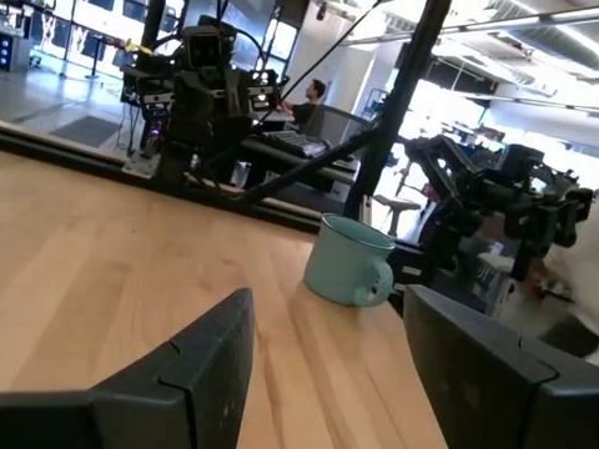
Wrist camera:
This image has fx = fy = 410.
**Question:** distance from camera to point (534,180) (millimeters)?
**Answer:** 787 mm

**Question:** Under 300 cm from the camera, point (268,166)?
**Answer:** yes

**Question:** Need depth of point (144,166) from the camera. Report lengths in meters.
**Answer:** 0.744 m

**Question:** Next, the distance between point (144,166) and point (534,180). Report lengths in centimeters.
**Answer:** 74.5 cm

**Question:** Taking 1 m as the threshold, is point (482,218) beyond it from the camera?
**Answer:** no

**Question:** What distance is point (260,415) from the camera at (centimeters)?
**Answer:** 30.7 cm

